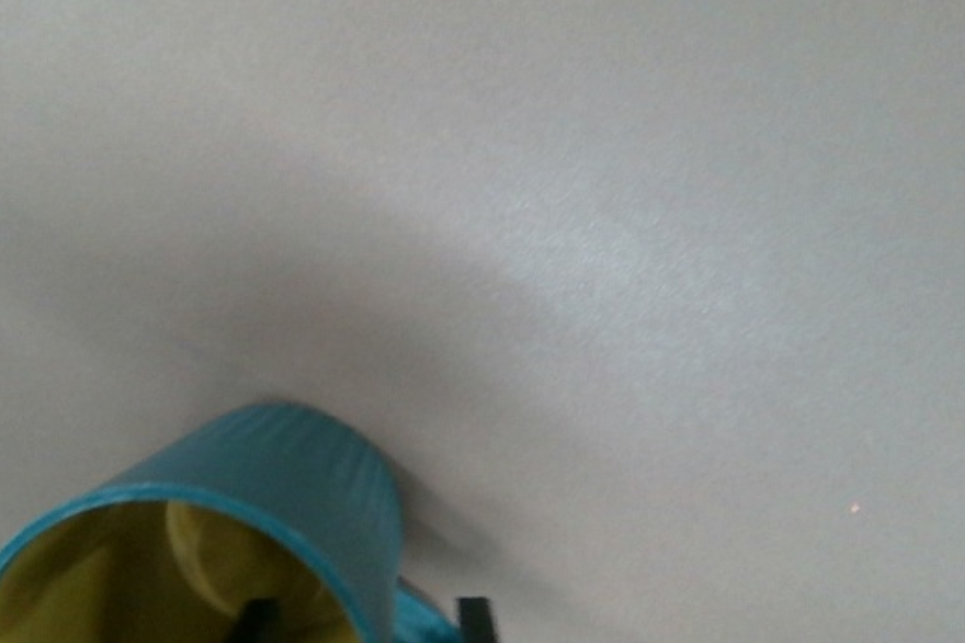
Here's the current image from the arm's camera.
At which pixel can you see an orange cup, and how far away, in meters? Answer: No orange cup in this image.
Any cup in view? Answer: Yes.
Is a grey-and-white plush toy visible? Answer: No.
